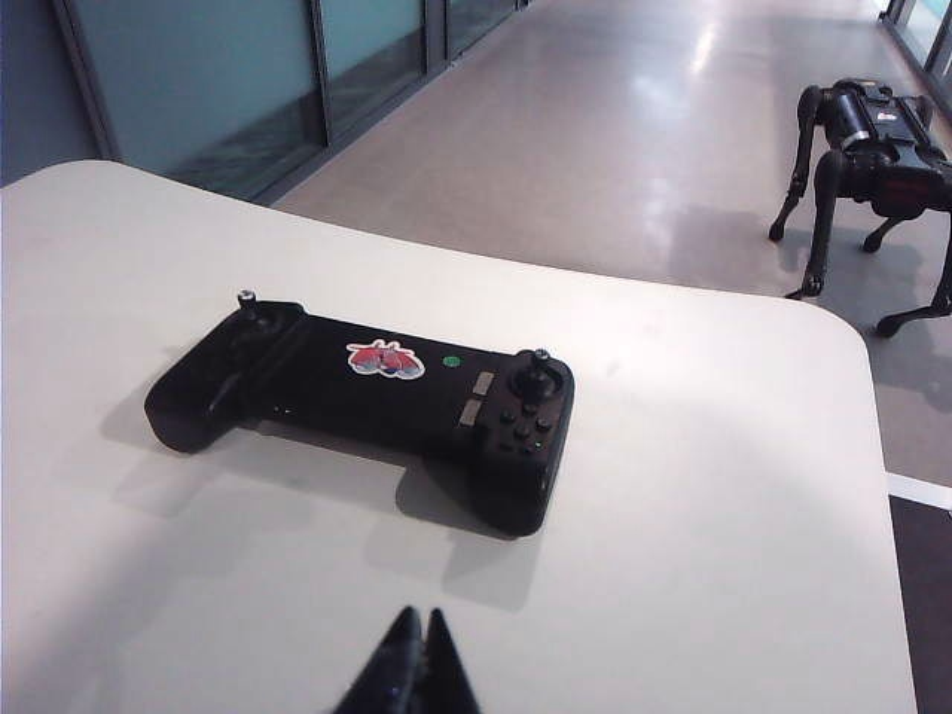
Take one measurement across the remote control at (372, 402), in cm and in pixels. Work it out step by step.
Actual span ≈ 21.4 cm
Edges: (185, 355), (561, 451)
Span in pixels = √((561 − 185)² + (451 − 355)²) = 388 px
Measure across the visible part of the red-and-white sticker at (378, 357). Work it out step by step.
Actual span ≈ 4.3 cm
Edges: (350, 354), (423, 363)
Span in pixels = √((423 − 350)² + (363 − 354)²) = 74 px
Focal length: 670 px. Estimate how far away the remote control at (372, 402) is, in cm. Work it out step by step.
Distance from the camera = focal length × actual span ÷ span in pixels = 670 × 21.4 ÷ 388 = 37.0 cm
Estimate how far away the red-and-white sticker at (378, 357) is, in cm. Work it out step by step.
Distance from the camera = focal length × actual span ÷ span in pixels = 670 × 4.3 ÷ 74 = 38.9 cm
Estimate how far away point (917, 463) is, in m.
1.31
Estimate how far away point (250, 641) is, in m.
0.29
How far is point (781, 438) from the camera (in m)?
0.39
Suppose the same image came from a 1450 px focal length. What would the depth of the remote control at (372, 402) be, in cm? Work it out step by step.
Distance from the camera = focal length × actual span ÷ span in pixels = 1450 × 21.4 ÷ 388 = 80.0 cm
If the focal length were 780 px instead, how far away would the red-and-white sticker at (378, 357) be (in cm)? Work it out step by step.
Distance from the camera = focal length × actual span ÷ span in pixels = 780 × 4.3 ÷ 74 = 45.3 cm
